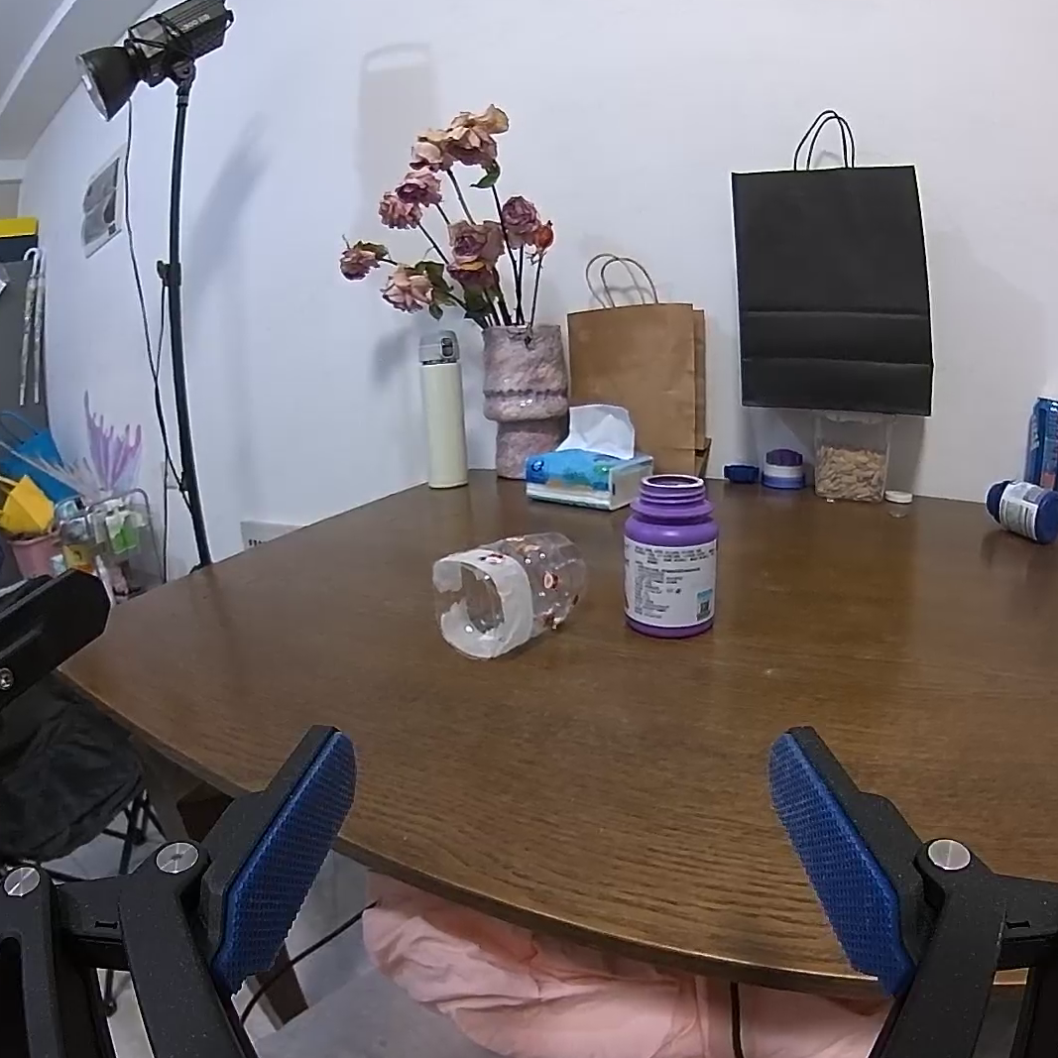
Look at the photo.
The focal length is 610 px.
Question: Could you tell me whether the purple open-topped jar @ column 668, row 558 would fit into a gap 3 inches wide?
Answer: yep

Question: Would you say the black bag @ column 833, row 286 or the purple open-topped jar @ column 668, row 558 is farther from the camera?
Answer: the black bag

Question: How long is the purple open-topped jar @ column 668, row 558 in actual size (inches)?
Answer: 4.1 inches

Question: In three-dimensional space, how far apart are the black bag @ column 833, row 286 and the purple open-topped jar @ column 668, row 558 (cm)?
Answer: 50.5 centimeters

